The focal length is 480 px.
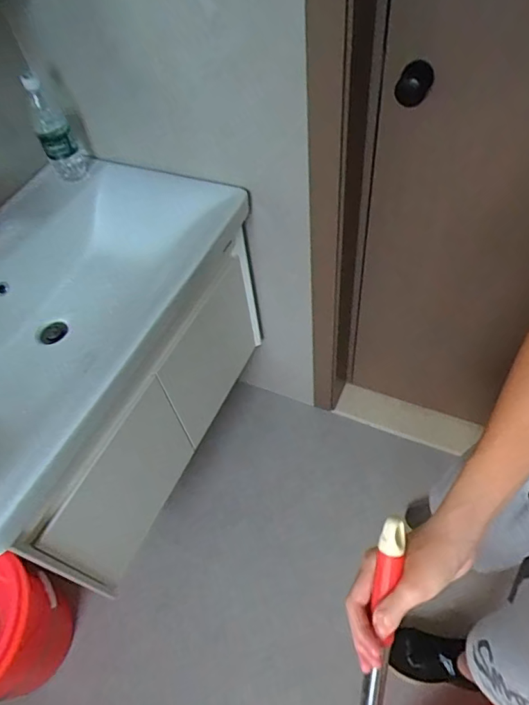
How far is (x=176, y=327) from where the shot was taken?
0.941 m

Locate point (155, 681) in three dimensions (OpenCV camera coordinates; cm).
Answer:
(-27.4, 82.5, 119.2)

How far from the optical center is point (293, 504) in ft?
4.786

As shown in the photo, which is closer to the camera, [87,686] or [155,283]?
[155,283]

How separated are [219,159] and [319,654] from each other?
54.22 inches

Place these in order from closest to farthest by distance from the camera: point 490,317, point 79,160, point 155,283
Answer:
point 155,283 < point 79,160 < point 490,317

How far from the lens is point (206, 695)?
1.186 metres

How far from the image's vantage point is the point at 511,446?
42.3 centimetres

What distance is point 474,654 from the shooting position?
28.27 inches

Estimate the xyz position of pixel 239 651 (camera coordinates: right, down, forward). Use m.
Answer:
(-0.064, 0.779, 1.238)

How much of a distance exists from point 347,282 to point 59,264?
701 millimetres

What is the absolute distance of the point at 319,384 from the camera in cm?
155.1

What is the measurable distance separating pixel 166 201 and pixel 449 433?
3.430ft

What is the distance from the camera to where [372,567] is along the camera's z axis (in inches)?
17.81

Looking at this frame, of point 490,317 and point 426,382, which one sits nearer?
point 490,317

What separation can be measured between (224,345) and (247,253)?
24.2 cm

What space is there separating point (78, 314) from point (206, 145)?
1.963ft

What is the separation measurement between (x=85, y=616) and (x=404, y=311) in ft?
3.717

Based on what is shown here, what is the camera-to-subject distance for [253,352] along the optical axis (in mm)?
1403

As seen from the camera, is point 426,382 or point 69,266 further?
point 426,382

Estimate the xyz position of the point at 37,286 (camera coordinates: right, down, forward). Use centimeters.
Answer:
(-47.8, -13.9, 100.1)

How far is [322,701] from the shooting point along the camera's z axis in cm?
118.8

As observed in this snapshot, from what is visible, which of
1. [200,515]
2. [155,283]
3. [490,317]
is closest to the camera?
[155,283]
